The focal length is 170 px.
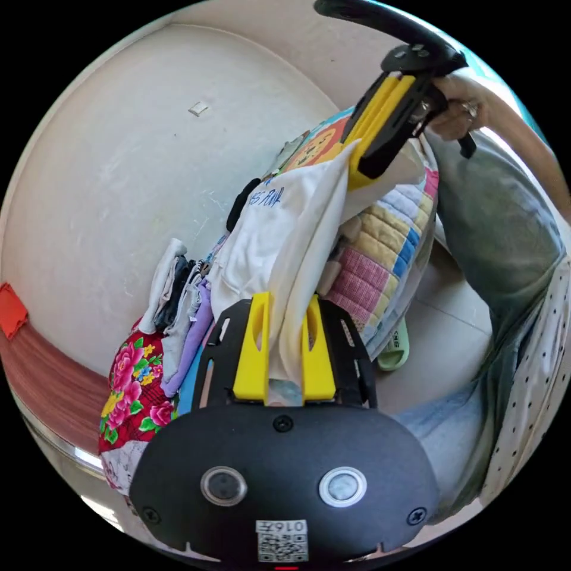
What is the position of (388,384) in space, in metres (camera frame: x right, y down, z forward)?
(0.493, 0.463, 0.673)

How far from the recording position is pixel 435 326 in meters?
0.626

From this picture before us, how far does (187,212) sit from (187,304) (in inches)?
33.71

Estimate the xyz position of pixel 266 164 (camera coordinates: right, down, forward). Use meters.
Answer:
(-0.197, -1.108, 1.212)

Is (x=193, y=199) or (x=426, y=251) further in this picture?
(x=193, y=199)

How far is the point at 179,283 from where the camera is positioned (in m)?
0.804

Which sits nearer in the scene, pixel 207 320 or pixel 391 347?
pixel 207 320

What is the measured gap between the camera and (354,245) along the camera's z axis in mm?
256

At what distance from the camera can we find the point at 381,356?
73.2 centimetres

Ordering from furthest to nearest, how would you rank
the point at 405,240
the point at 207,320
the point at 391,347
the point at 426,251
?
the point at 391,347 > the point at 207,320 > the point at 426,251 > the point at 405,240

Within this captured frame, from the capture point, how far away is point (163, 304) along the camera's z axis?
76.9 cm

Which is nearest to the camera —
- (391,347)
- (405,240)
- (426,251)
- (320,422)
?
(320,422)

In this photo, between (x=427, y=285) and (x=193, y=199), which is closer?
(x=427, y=285)

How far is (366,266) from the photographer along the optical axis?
0.816 feet

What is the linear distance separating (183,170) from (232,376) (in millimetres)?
1492

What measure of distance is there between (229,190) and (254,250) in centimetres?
115.3

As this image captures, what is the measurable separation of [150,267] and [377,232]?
1.503m

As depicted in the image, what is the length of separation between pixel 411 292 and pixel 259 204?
0.495 metres

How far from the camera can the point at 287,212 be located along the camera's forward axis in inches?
13.61

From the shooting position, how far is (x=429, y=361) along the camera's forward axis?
582 millimetres

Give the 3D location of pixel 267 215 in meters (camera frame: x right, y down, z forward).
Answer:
(-0.054, -0.192, 0.398)

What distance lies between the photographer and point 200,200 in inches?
42.59

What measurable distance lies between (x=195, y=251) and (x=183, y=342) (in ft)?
3.072
